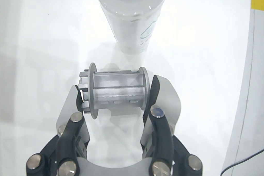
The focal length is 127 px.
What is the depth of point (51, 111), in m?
0.177
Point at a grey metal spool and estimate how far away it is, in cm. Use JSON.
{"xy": [118, 91], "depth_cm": 10.5}
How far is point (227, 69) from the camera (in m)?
0.145
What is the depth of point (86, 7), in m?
0.165
